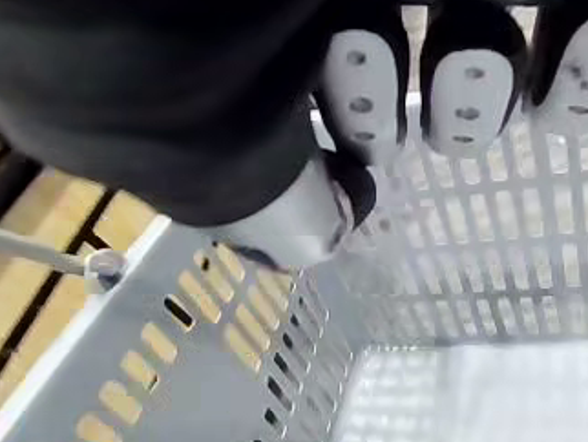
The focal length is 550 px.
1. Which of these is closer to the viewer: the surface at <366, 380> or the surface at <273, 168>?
The surface at <273, 168>.
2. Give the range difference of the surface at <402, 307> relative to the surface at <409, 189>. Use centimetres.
About 6.6 centimetres.
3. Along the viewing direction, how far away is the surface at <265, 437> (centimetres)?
About 33.5 centimetres.
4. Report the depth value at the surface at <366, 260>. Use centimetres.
About 37.2 centimetres.
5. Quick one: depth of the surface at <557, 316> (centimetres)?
About 34.9 centimetres.
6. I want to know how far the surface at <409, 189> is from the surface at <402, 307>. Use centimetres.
About 10.5 centimetres.
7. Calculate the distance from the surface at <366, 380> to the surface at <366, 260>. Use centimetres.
About 9.5 centimetres.
